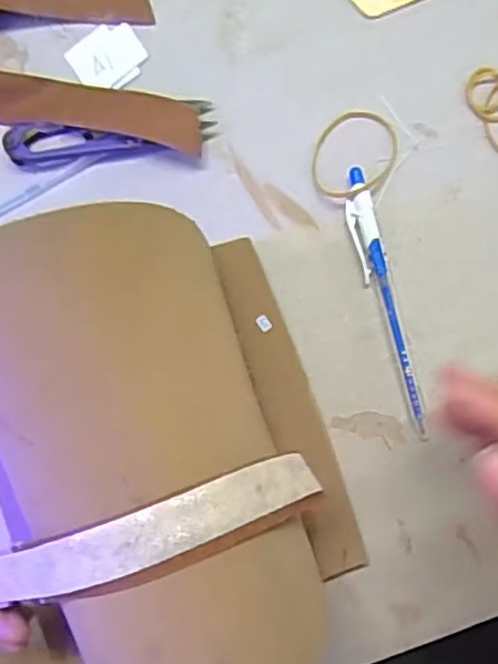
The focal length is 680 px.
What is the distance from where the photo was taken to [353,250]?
0.350 meters

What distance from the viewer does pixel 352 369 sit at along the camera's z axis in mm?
349

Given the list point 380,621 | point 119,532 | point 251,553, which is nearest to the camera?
point 119,532

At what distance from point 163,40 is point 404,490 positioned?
0.842 feet

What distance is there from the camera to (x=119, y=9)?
369 millimetres

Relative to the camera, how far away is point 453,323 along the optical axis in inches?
13.68

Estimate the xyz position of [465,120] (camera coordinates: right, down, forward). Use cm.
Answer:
(11.0, -10.5, 35.3)

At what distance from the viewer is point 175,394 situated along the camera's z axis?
0.248 meters

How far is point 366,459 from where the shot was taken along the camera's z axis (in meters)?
0.344

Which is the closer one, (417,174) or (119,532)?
(119,532)

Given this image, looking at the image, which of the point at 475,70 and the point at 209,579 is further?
the point at 475,70

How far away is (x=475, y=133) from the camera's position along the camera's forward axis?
0.352 metres

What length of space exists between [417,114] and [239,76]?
91 mm

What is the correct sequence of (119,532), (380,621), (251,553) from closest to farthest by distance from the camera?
(119,532) < (251,553) < (380,621)

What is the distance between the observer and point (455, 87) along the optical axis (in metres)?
0.355

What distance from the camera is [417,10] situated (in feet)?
1.172

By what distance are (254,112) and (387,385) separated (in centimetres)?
15.2

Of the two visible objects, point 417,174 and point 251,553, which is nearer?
point 251,553

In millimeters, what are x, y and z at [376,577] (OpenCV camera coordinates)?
(66, 128, 337)

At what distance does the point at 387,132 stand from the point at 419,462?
6.60 inches

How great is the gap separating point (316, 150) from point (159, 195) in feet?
0.270

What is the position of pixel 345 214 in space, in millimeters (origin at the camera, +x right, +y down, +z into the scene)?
(49, -57, 349)

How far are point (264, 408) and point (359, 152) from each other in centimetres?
13.7
